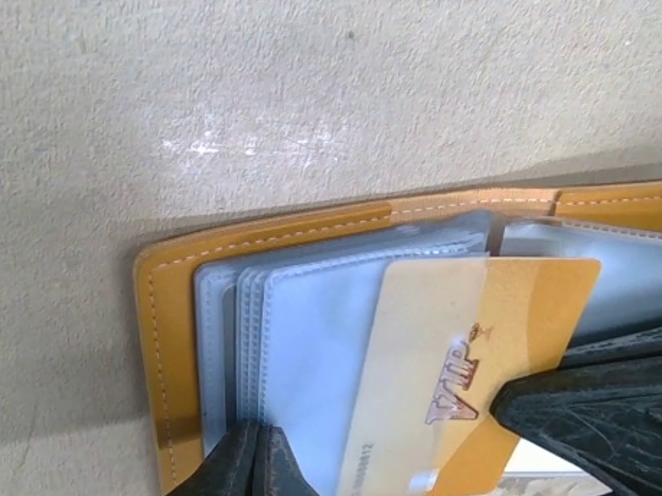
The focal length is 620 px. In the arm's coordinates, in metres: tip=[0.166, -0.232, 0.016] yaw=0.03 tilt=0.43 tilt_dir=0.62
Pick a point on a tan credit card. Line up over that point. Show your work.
Tan credit card: pixel (476, 315)
Where the gripper would land: (238, 400)
Gap right in the image ≈ 0.054 m
Gap up in the image ≈ 0.026 m
Image right, in the arm's axes = (cos(yaw), sin(yaw)) = (cos(0.03), sin(0.03)) = (1.000, 0.030)
Image up, in the arm's axes = (-sin(yaw), cos(yaw)) = (-0.030, 1.000)
Move = gap right × image right + gap up × image up = 0.054 × (1.000, 0.030) + 0.026 × (-0.030, 1.000) = (0.053, 0.028) m
Goal = tip + move = (0.166, -0.232) + (0.053, 0.028) = (0.219, -0.204) m
Distance to move = √(0.053² + 0.028²) = 0.060 m
Already lined up (within 0.02 m)? 0.060 ≥ 0.02, so no
